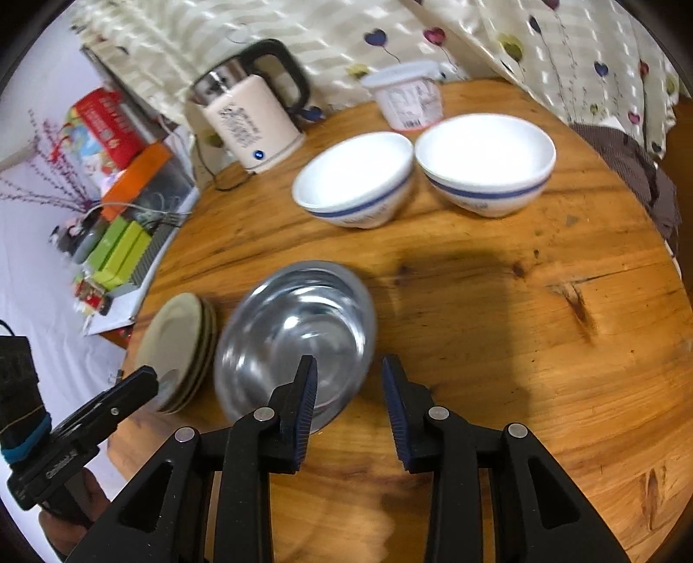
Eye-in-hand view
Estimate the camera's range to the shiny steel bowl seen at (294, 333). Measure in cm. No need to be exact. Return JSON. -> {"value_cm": 21}
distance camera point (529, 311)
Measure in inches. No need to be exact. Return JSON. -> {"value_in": 6}
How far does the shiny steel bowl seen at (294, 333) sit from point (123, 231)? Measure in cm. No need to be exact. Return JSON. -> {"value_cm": 62}
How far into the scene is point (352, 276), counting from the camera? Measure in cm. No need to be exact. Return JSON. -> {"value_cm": 17}
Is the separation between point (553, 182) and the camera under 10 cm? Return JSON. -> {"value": false}
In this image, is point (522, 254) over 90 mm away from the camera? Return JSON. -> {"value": true}
